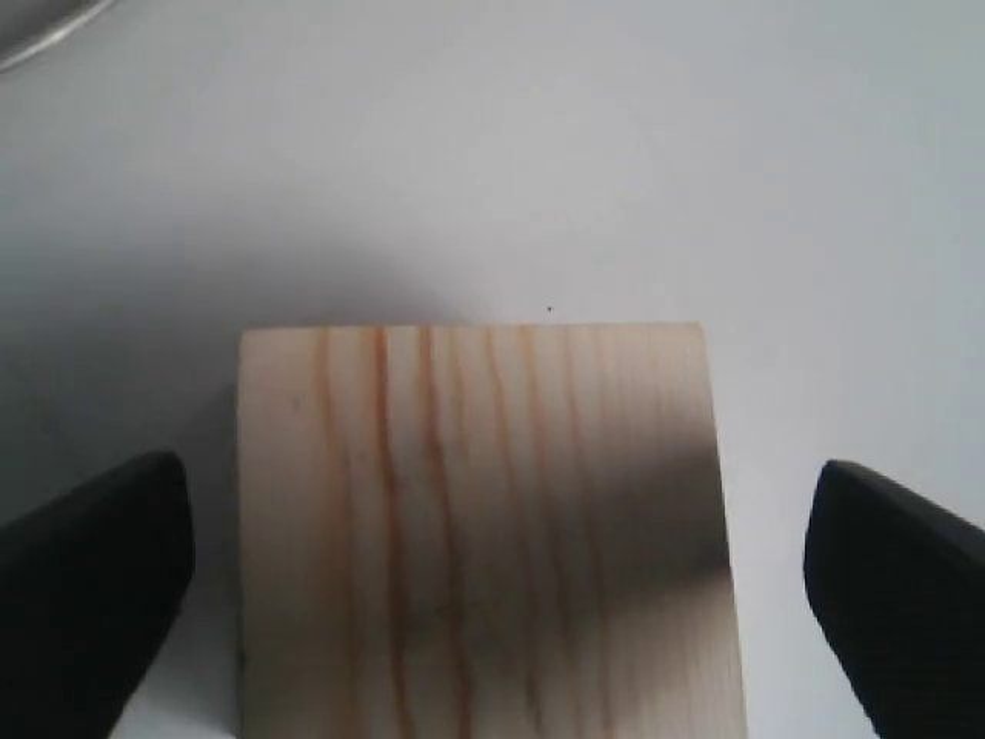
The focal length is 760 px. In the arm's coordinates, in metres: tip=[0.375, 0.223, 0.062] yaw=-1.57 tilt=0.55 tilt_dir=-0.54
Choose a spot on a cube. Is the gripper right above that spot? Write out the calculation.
Cube: at (462, 431)
Where the gripper would land: (500, 551)
Gap right in the picture ~ -0.009 m
Gap up in the picture ~ 0.019 m
Picture right, in the arm's axes = (cos(yaw), sin(yaw)) = (cos(-1.57), sin(-1.57)) = (0.001, -1.000)
Picture up, in the arm's axes = (-sin(yaw), cos(yaw)) = (1.000, 0.001)
Move = gap right * picture right + gap up * picture up = -0.009 * (0.001, -1.000) + 0.019 * (1.000, 0.001) = (0.019, 0.009) m
New position = tip + move = (0.375, 0.223) + (0.019, 0.009) = (0.394, 0.232) m
Distance to move = sqrt(0.019**2 + 0.009**2) = 0.021 m
Lined up (within 0.02 m)? 0.021 >= 0.02, so no
